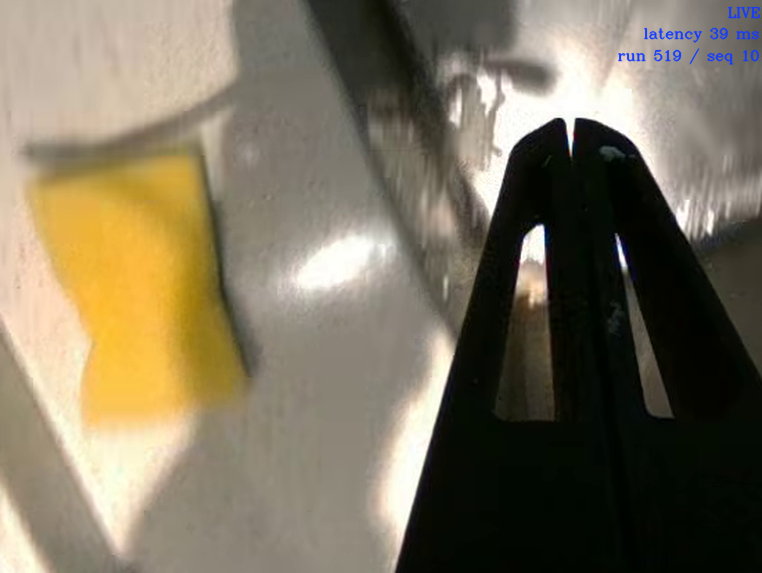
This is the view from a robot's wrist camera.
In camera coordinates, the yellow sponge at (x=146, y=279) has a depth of 0.332 m.
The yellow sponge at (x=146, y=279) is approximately 0.057 m in width.
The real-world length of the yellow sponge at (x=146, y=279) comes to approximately 0.101 m.
